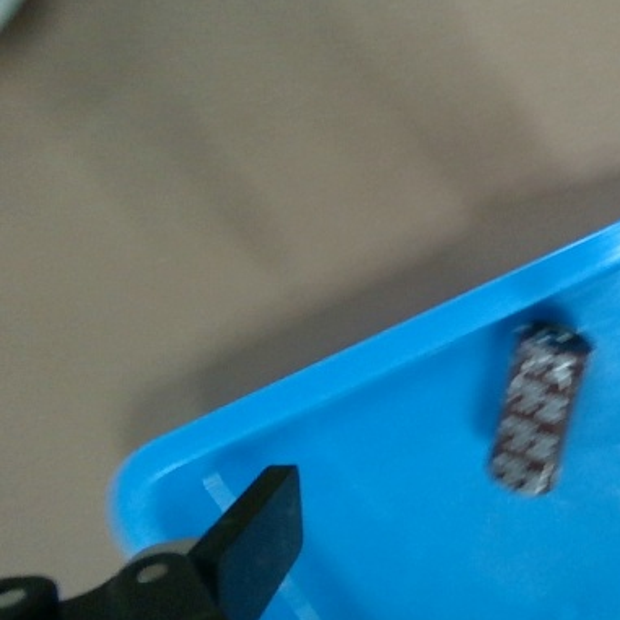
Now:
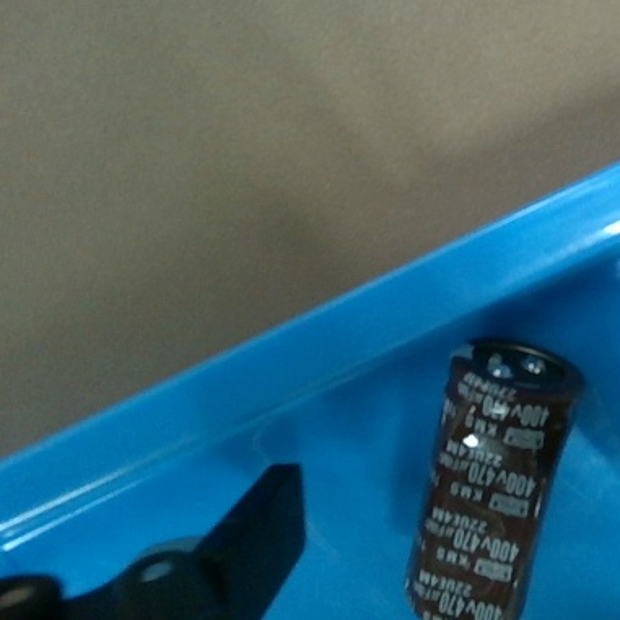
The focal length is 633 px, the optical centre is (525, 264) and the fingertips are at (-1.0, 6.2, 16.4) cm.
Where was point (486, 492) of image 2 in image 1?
[534, 408]
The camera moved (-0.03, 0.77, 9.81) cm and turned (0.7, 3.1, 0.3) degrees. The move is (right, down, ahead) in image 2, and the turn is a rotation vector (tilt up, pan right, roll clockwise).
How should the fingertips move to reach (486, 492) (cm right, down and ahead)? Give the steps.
Match in image 1: (534, 408)
Lens distortion: small
Without the rotation = (534, 408) rotated by (-0.7, -3.1, -0.3) degrees = (500, 416)
Shift in y = 416 - 492 = -76 px
Pixels from centre = 416 - 264 = 152 px
Depth = (focal length * move down - pixels from centre * move ahead) / shift = (633 * 0.77 - 152 * 9.81) / (-76) = (487.41 - 1491.12) / (-76) = -1003.71 / (-76) = 13.2 cm
Right of the camera = (x - centre x) * depth / focal length = (486 - 525) * 13.2 / 633 = -0.8 cm
Down from the camera = (y - centre y) * depth / focal length = (492 - 264) * 13.2 / 633 = 4.8 cm
Offset = (right, down, depth) - fingertips = (-0.8, 4.8, 13.2) - (-1.0, 6.2, 16.4) = (0.2, -1.4, -3.2) cm
If I closed now, would that point be between the fingertips? maybe
